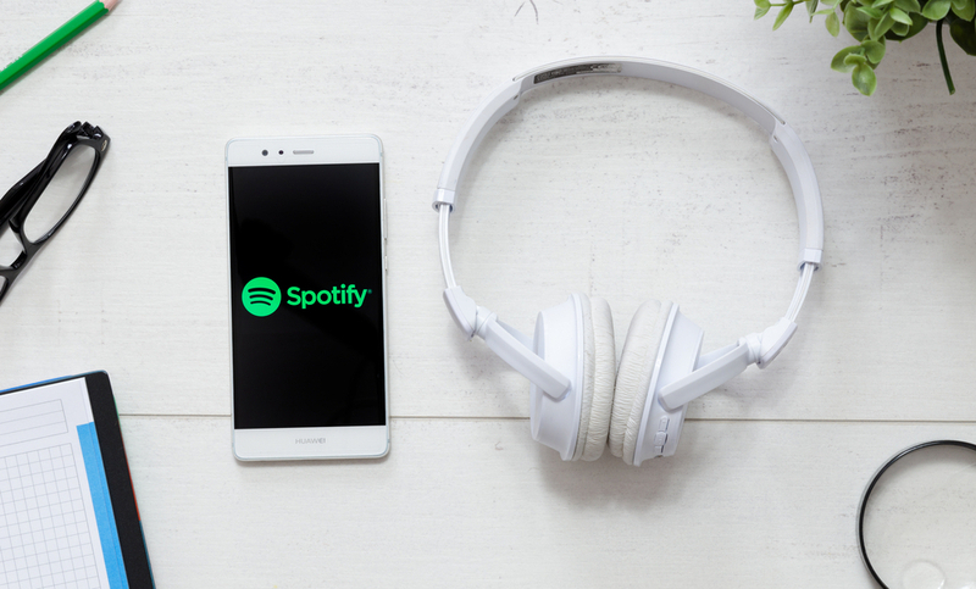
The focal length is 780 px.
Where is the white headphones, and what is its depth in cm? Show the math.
Pixel: (654, 328)
Edge pixels: (595, 456), (672, 65)
Size in pixels = √((672 - 595)² + (456 - 65)²) = 399 px
True size ≈ 16.6 cm
Depth = focal length × true size / size in pixels = 780 × 16.6 / 399 = 32.5 cm
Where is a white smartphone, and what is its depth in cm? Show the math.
Pixel: (308, 296)
Edge pixels: (303, 138), (312, 457)
Size in pixels = √((312 - 303)² + (457 - 138)²) = 319 px
True size ≈ 15.0 cm
Depth = focal length × true size / size in pixels = 780 × 15.0 / 319 = 36.7 cm
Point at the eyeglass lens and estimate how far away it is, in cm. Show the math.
Pixel: (60, 193)
Edge pixels: (28, 239), (90, 146)
Size in pixels = √((90 - 28)² + (239 - 146)²) = 112 px
True size ≈ 5.4 cm
Depth = focal length × true size / size in pixels = 780 × 5.4 / 112 = 37.6 cm
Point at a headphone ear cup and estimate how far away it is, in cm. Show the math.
Pixel: (636, 376)
Edge pixels: (617, 456), (653, 301)
Size in pixels = √((653 - 617)² + (456 - 301)²) = 159 px
True size ≈ 6.6 cm
Depth = focal length × true size / size in pixels = 780 × 6.6 / 159 = 32.4 cm
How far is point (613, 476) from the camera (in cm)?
36.7
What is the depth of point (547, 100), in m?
0.369
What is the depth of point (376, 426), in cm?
36.7
